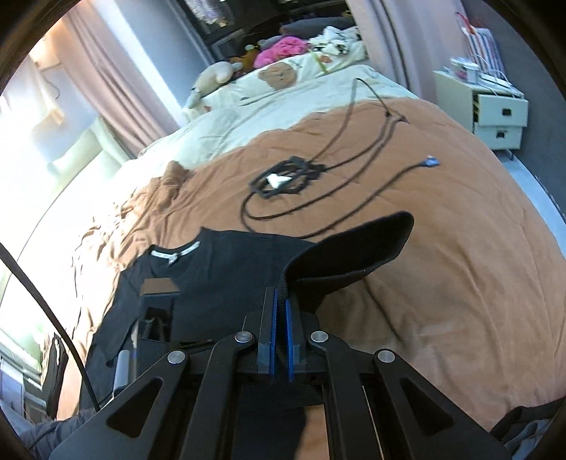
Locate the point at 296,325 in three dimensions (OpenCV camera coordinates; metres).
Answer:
(0.007, 0.035, 0.084)

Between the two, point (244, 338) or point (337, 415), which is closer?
point (337, 415)

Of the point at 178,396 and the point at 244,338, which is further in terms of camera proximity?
the point at 244,338

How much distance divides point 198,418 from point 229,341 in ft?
0.112

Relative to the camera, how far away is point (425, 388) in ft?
0.149

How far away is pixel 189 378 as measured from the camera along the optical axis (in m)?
0.058

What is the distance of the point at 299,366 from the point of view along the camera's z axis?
0.210ft

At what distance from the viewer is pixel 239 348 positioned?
0.069m

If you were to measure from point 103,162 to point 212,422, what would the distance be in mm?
1781

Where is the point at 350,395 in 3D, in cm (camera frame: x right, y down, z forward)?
(1.9, 4.3, 4.7)

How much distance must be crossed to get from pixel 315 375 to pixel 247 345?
0.083 ft

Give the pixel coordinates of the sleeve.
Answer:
(361, 244)

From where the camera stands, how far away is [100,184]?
3.779ft

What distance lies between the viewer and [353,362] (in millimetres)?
60

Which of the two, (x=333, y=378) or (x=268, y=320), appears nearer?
(x=333, y=378)

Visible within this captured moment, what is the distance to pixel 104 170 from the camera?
118.3 centimetres

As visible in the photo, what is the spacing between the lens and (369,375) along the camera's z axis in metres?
0.059

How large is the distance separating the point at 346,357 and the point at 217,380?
1.60 inches
